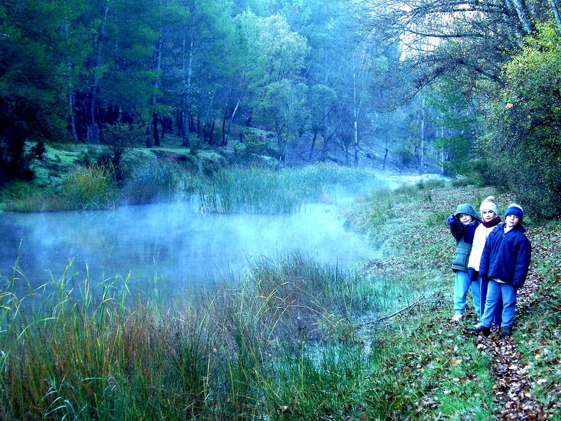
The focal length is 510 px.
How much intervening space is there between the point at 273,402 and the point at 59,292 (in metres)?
2.37

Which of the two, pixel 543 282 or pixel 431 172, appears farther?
pixel 431 172

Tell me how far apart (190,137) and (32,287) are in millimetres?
26022

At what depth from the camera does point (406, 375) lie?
4.49 metres

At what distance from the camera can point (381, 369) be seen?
476cm

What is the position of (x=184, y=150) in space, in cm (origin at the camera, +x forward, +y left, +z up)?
(2940, 558, 351)

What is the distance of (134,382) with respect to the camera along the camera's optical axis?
4057 millimetres

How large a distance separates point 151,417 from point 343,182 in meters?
24.2

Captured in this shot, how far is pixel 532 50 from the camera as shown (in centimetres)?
852

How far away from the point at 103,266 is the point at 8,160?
1023 cm

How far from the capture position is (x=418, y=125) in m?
49.3

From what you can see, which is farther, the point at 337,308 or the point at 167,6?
the point at 167,6

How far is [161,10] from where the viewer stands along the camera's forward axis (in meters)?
26.2

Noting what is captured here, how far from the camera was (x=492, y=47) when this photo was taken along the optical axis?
1153cm

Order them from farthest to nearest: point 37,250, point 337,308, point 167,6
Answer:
point 167,6 > point 37,250 > point 337,308

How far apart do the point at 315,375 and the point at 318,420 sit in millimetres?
595

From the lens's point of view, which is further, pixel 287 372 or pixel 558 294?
pixel 558 294

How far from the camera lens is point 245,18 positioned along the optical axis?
36554mm

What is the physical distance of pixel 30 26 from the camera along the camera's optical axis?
54.7ft

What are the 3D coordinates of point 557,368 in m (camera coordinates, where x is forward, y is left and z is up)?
(3.94, -2.17, -1.23)

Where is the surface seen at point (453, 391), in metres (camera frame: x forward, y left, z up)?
(4.06, -1.39, -1.45)

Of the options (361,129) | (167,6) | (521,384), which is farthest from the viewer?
(361,129)

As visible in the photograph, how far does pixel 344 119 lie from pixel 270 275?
38.3 m
